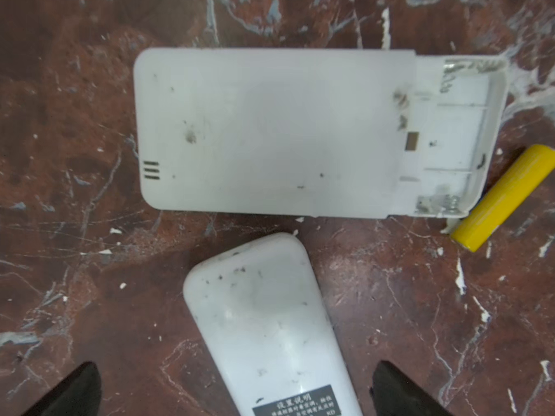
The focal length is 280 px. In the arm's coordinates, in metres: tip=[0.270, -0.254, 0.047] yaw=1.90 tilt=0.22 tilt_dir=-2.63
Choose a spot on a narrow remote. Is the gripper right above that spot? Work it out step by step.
Narrow remote: at (273, 338)
Spot straight below the gripper: (235, 334)
Gap right in the image ≈ 0.016 m
Gap up in the image ≈ -0.001 m
Image right, in the arm's axes = (cos(yaw), sin(yaw)) = (cos(1.90), sin(1.90)) = (-0.323, 0.946)
Image up, in the arm's axes = (-sin(yaw), cos(yaw)) = (-0.946, -0.323)
Move = gap right * image right + gap up * image up = 0.016 * (-0.323, 0.946) + (-0.001) * (-0.946, -0.323) = (-0.004, 0.015) m
Goal = tip + move = (0.270, -0.254) + (-0.004, 0.015) = (0.266, -0.239) m
Length of the move = sqrt((-0.004)^2 + 0.015^2) = 0.016 m
Lined up (within 0.02 m)? 0.016 < 0.02, so yes
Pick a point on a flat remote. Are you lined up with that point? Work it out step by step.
Flat remote: at (269, 132)
Spot straight below the gripper: (235, 334)
Gap right in the image ≈ 0.011 m
Gap up in the image ≈ 0.076 m
Image right, in the arm's axes = (cos(yaw), sin(yaw)) = (cos(1.90), sin(1.90)) = (-0.323, 0.946)
Image up, in the arm's axes = (-sin(yaw), cos(yaw)) = (-0.946, -0.323)
Move = gap right * image right + gap up * image up = 0.011 * (-0.323, 0.946) + 0.076 * (-0.946, -0.323) = (-0.075, -0.014) m
Goal = tip + move = (0.270, -0.254) + (-0.075, -0.014) = (0.195, -0.268) m
Length of the move = sqrt((-0.075)^2 + (-0.014)^2) = 0.076 m
Lined up (within 0.02 m)? 0.076 >= 0.02, so no
